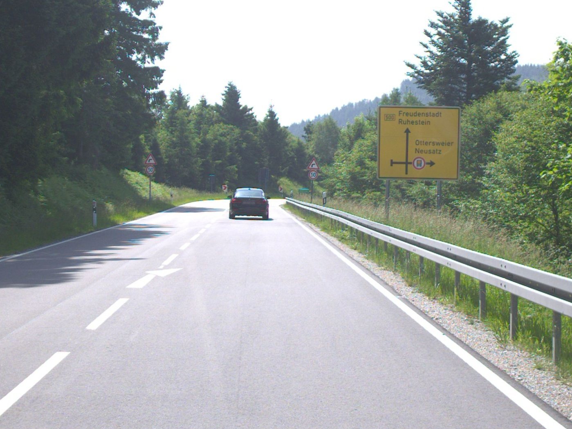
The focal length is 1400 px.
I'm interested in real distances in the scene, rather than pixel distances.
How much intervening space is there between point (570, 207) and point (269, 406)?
27.8m

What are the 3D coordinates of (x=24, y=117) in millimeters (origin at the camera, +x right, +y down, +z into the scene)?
(-8452, -3113, 45246)

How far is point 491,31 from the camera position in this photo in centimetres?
7275

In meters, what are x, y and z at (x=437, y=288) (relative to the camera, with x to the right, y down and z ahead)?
(2.15, 1.04, 20.00)

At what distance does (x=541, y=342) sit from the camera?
13.3 metres

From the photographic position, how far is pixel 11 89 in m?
43.6

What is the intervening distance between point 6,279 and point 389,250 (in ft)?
32.8

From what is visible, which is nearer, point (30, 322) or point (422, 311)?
point (30, 322)

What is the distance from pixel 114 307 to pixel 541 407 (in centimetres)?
825

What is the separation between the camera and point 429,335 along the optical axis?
14.2 meters

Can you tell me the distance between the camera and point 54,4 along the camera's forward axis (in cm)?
4459

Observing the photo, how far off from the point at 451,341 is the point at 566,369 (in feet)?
7.57

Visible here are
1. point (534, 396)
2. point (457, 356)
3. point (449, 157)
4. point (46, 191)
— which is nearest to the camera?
point (534, 396)

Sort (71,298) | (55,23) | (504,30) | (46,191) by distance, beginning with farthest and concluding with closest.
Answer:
1. (504,30)
2. (46,191)
3. (55,23)
4. (71,298)

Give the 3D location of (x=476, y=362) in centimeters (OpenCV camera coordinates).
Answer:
(165, 127, 1210)

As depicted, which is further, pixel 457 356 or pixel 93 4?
pixel 93 4

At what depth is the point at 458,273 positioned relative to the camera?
20388 mm

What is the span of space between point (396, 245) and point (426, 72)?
46.9m

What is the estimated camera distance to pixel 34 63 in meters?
45.6

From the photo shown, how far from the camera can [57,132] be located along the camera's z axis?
5088 cm

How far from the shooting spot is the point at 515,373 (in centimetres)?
1153

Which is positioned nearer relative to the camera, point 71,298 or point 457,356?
point 457,356

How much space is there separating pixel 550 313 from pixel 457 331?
981 millimetres
